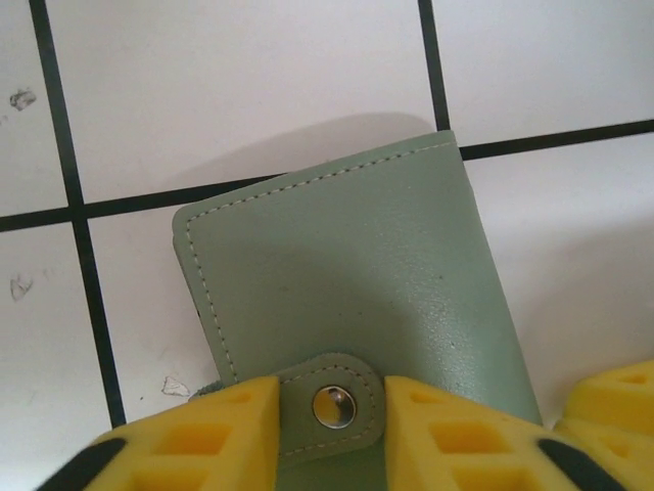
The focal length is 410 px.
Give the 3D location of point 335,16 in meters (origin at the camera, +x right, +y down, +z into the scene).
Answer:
(0.003, -0.062, 0.107)

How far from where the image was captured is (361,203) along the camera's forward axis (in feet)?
0.31

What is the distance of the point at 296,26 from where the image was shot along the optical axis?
0.11 m

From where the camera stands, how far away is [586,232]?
0.12 metres

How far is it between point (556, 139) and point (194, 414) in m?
0.12

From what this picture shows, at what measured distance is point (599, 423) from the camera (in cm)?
10.3

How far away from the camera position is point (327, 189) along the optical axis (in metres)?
0.09

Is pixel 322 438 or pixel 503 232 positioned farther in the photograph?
pixel 503 232

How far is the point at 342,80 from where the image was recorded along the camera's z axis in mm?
108

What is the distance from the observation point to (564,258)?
0.381 feet

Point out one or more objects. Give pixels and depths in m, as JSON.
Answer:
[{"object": "card holder", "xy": [348, 257], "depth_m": 0.094}]

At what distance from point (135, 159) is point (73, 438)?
0.08m

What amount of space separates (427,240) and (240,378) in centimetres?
5.4

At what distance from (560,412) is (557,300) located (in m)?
0.03

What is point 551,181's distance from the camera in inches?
4.52

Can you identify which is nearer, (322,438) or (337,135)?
(322,438)

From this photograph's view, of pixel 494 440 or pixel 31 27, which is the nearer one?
pixel 494 440

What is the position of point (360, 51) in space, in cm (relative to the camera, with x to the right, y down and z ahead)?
(0.9, -5.3, 10.8)
